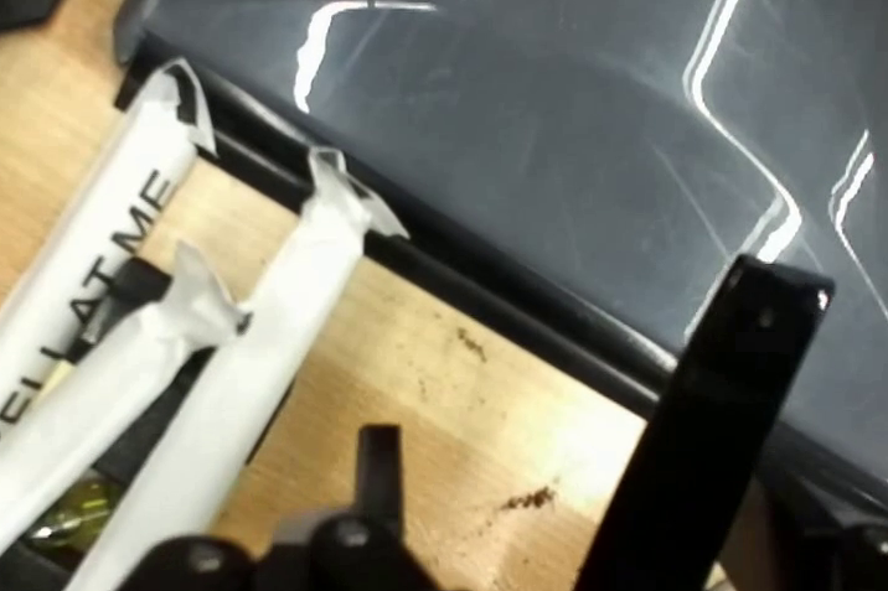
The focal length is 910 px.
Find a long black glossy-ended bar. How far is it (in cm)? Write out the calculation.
Position in the image: (683, 482)
Opposite edges: (634, 453), (742, 500)
Span in the image = √((742 − 634)² + (500 − 453)²) = 118 px
Physical span ≈ 1.7 cm
Distance = focal length × physical span / span in the image = 910 × 1.7 / 118 = 13.1 cm
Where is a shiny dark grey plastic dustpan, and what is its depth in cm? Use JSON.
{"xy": [497, 110], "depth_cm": 20.2}
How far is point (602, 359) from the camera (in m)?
0.217
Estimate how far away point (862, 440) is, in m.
0.228
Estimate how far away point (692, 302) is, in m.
0.215
